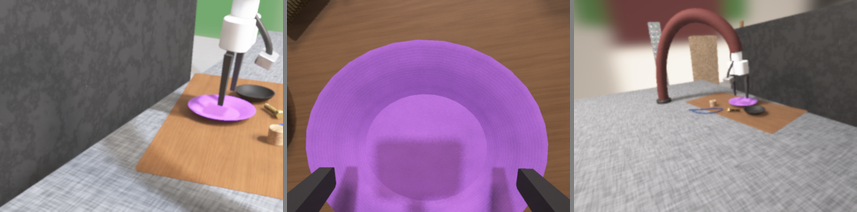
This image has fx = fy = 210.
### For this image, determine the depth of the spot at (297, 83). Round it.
It's 5 inches away.

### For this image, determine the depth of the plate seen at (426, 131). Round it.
Around 6 inches.

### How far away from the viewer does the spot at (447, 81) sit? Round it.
Roughly 5 inches.

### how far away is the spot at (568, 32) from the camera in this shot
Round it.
Depth: 5 inches.

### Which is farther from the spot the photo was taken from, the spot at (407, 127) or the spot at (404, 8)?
The spot at (407, 127) is the more distant one.

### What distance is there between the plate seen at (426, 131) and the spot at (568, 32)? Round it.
4 inches

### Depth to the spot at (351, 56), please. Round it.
It's about 5 inches away.

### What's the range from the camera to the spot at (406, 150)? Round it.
Depth: 6 inches.

